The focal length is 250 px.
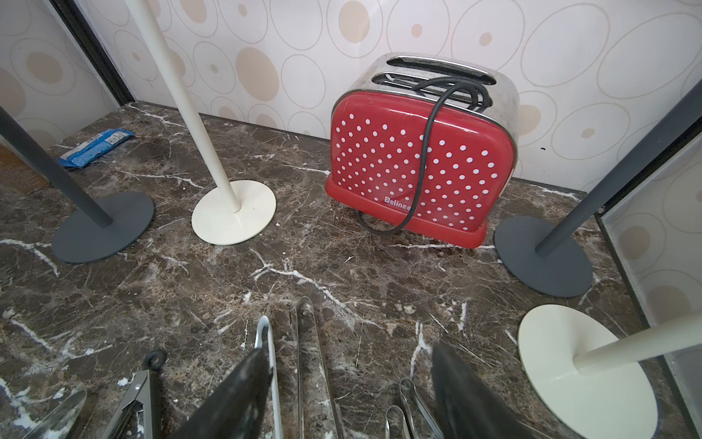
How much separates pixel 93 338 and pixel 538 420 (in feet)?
1.72

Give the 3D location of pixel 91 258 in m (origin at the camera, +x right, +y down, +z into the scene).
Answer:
(-0.385, 0.056, 0.364)

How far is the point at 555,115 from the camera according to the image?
439 millimetres

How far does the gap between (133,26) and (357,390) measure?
0.82 metres

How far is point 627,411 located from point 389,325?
263 millimetres

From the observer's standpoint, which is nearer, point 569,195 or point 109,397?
point 109,397

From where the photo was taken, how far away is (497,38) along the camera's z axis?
15.45 inches

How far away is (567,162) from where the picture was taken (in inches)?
19.07

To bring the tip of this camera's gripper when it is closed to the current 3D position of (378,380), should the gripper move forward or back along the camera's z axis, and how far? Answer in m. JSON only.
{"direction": "forward", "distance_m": 0.186}

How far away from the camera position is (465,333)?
315 millimetres

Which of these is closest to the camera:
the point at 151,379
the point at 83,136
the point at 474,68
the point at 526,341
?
the point at 151,379

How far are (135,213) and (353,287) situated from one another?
1.281 ft

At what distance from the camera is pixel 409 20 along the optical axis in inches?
16.19

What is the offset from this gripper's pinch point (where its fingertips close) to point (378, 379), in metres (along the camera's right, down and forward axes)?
(0.033, 0.122, 0.186)

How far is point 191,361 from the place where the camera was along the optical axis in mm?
288

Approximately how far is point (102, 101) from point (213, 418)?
944 mm

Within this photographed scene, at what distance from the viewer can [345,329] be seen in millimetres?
315

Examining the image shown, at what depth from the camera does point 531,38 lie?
1.246 ft

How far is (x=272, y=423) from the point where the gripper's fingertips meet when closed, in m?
0.23

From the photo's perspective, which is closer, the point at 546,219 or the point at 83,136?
the point at 546,219

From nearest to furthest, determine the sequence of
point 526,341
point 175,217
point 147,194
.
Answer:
point 526,341
point 175,217
point 147,194

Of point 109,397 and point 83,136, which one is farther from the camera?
point 83,136

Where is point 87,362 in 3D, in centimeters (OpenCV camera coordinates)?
(-30.6, 15.7, 28.5)

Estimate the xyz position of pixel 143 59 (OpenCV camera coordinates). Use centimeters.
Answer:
(-51.6, -36.9, 61.2)

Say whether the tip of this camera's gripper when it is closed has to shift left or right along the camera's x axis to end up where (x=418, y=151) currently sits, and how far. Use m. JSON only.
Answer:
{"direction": "right", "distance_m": 0.086}

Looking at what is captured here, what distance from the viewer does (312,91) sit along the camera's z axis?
1.788ft

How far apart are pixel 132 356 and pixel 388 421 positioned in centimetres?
30.5
